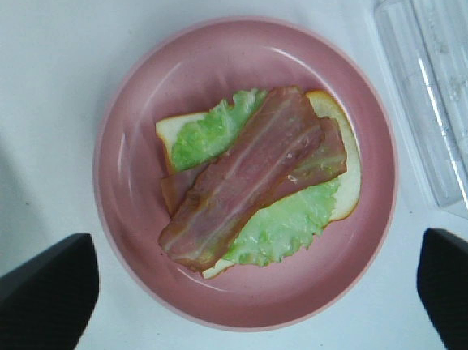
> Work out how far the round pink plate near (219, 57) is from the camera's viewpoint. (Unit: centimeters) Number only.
28.2
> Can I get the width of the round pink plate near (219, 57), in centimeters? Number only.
20.7
